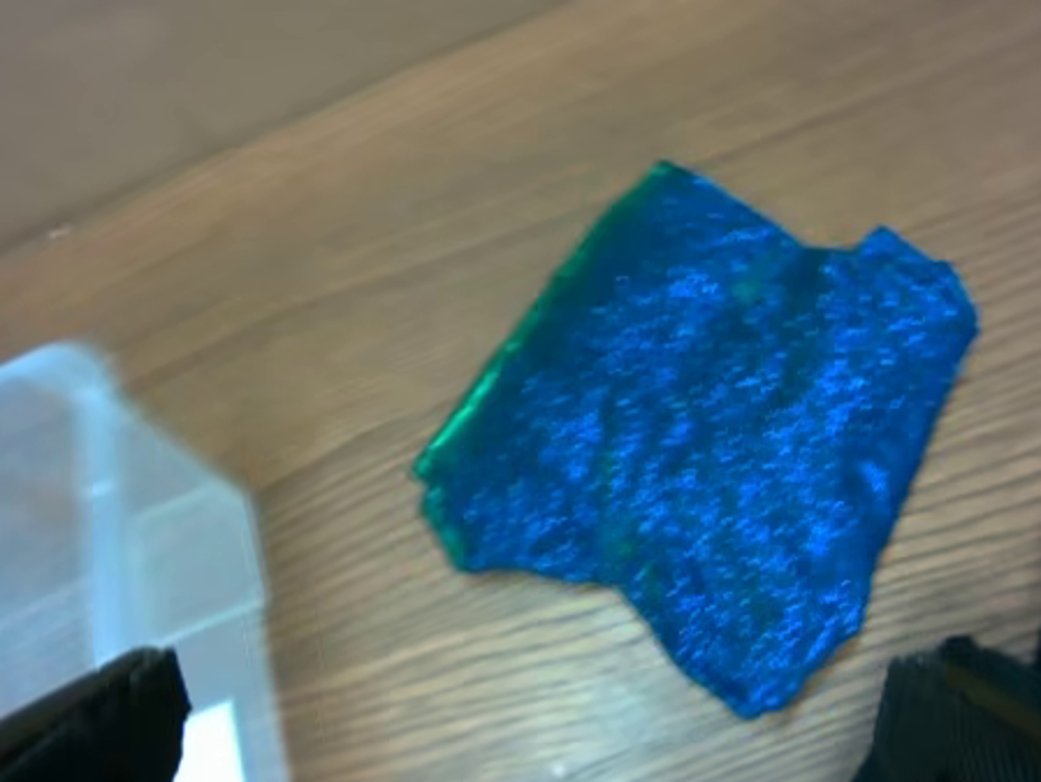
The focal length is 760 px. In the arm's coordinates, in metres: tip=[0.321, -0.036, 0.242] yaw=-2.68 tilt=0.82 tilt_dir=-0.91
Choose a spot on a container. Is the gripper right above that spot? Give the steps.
Container: pixel (24, 541)
Spot straight below the gripper: (654, 705)
Gap right in the image ~ -0.323 m
Gap up in the image ~ 0.077 m
Image right, in the arm's axes = (cos(yaw), sin(yaw)) = (cos(-2.68), sin(-2.68)) = (-0.895, -0.445)
Image up, in the arm's axes = (-sin(yaw), cos(yaw)) = (0.445, -0.895)
Move = gap right * image right + gap up * image up = -0.323 * (-0.895, -0.445) + 0.077 * (0.445, -0.895) = (0.323, 0.075) m
New position = tip + move = (0.321, -0.036) + (0.323, 0.075) = (0.644, 0.039) m
Length of the move = sqrt(0.323**2 + 0.075**2) = 0.332 m
Lined up (within 0.02 m)? 0.332 >= 0.02, so no
